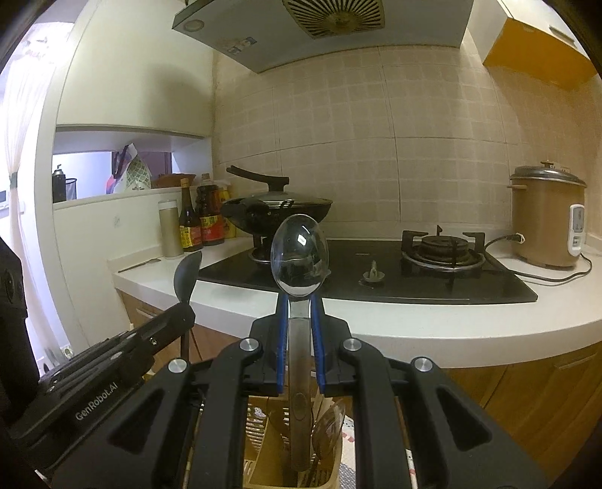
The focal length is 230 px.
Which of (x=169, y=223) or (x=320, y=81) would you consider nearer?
(x=169, y=223)

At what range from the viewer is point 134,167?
73.8cm

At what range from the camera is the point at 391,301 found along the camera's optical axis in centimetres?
33.2

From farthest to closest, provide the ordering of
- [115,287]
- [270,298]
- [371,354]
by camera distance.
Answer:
[115,287] → [270,298] → [371,354]

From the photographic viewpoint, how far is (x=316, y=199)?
1.848ft

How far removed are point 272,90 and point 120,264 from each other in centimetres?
89.2

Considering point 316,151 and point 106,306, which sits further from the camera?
point 316,151

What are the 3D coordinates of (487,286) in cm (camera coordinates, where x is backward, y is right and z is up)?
(-30.7, 33.2, -7.4)

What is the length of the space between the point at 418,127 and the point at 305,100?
1.447ft

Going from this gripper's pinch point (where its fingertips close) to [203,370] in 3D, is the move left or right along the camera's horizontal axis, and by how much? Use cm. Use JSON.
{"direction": "left", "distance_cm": 3.5}

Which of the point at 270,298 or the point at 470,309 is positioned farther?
the point at 270,298

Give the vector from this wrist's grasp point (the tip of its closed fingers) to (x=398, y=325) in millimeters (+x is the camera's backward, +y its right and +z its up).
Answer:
(-137, 125, -68)

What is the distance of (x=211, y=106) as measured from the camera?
0.938 meters

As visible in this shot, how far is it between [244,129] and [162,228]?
560mm

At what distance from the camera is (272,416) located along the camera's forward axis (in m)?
0.134

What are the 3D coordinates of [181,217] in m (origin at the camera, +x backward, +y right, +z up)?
(-0.758, -0.429, 0.096)

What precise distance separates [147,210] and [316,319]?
83.7 centimetres

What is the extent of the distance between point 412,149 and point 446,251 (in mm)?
428

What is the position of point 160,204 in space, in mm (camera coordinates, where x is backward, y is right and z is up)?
(-658, -462, 133)

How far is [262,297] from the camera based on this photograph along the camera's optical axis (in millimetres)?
389

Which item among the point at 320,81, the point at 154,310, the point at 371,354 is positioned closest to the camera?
the point at 371,354

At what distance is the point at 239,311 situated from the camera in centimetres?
34.1

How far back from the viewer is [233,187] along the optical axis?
1.001 meters

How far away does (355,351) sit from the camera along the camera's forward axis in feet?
0.245

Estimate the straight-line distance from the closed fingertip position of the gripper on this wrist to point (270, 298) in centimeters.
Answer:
26.0

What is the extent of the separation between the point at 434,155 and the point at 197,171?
104.8 cm

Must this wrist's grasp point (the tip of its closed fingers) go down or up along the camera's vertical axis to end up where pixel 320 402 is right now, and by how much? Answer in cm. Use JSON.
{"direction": "down", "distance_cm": 6.8}
